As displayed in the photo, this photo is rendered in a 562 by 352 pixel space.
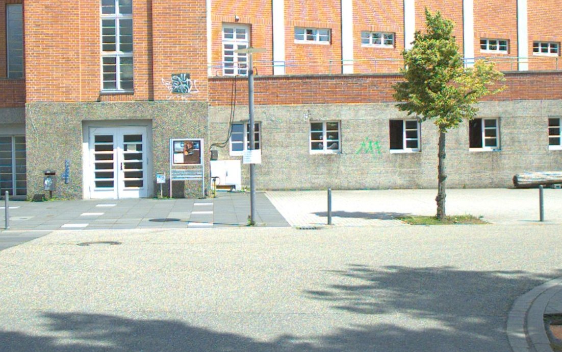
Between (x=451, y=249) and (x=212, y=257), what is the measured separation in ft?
12.4

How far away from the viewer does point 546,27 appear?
40153 mm

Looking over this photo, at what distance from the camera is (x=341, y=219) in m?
19.9

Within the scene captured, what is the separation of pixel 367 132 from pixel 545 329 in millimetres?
23603

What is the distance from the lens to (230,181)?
3002cm

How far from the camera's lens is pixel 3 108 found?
2874 cm

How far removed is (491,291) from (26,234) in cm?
1116

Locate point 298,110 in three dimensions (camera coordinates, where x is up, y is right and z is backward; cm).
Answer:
(230, 64, -3049)

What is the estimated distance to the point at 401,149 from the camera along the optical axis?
3107cm

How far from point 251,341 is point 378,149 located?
79.9 ft

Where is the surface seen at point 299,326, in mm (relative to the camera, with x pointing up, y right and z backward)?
(-1231, 154, -7140)

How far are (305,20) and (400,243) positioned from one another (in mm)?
20682

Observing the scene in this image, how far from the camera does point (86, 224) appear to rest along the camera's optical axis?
19176mm

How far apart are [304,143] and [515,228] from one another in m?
13.6

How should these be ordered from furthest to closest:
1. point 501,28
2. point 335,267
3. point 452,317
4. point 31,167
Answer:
point 501,28 > point 31,167 > point 335,267 > point 452,317

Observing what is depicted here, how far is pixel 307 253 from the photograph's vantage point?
12.6m

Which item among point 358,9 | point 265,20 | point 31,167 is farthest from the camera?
point 358,9

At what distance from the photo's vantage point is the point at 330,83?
100ft

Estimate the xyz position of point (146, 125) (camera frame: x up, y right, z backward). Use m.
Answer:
(1.61, -4.53, -27.53)

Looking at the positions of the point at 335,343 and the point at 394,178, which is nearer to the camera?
the point at 335,343

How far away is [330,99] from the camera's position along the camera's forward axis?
30584 millimetres

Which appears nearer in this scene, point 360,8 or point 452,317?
point 452,317

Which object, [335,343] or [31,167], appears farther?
[31,167]
